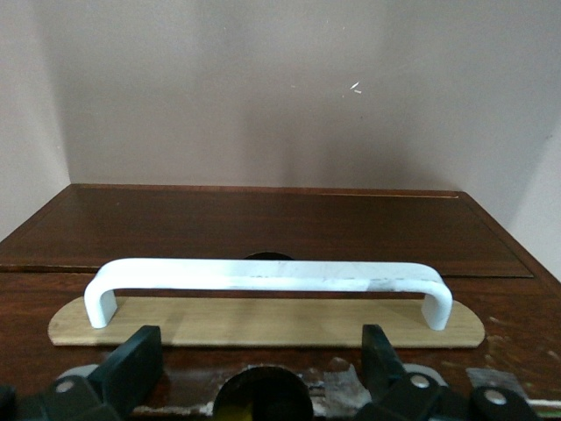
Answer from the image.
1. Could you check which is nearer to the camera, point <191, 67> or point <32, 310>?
point <32, 310>
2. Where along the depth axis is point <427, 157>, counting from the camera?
approx. 28.7 cm
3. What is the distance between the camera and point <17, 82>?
approx. 25.0 cm
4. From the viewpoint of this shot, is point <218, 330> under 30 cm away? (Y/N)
Y
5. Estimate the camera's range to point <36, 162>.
approx. 28.2 cm
